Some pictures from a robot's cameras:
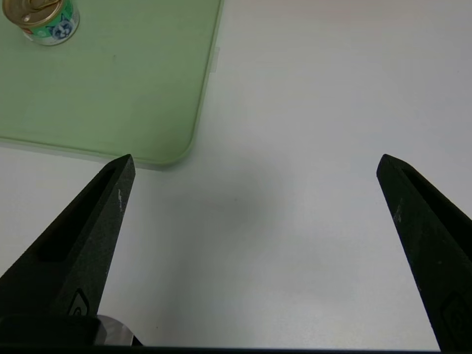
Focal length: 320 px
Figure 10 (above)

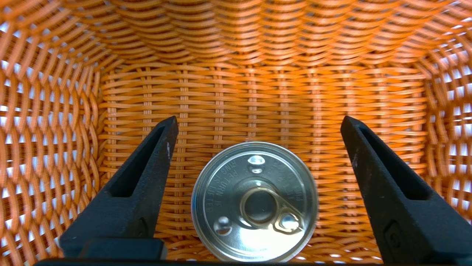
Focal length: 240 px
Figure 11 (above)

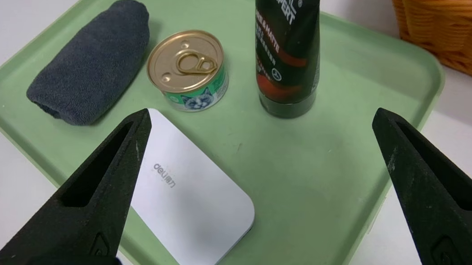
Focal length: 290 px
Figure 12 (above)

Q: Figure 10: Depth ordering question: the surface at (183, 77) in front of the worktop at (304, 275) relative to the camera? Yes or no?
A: no
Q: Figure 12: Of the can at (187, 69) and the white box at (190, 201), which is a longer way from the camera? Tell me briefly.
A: The can lies farther out.
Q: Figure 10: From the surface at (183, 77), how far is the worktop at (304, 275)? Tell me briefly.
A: Just about 22.8 centimetres.
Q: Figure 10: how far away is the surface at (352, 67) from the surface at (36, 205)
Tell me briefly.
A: Roughly 34.8 centimetres.
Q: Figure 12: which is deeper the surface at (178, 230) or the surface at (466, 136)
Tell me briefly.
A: I think the surface at (466, 136).
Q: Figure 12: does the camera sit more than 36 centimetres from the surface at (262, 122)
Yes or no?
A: no
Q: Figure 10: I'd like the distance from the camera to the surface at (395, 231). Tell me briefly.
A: The camera is 29.0 centimetres from the surface at (395, 231).
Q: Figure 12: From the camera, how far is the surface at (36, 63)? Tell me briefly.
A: The camera is 32.3 centimetres from the surface at (36, 63).
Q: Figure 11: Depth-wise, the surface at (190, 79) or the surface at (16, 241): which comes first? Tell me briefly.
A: The surface at (16, 241) is nearer.
